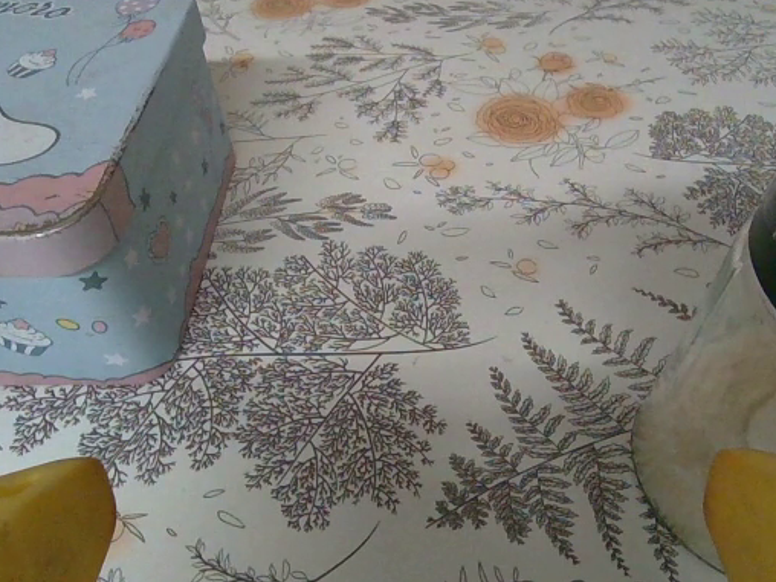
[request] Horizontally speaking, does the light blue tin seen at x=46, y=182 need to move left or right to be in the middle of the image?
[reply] Right
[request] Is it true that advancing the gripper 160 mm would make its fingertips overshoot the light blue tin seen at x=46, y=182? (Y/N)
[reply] Y
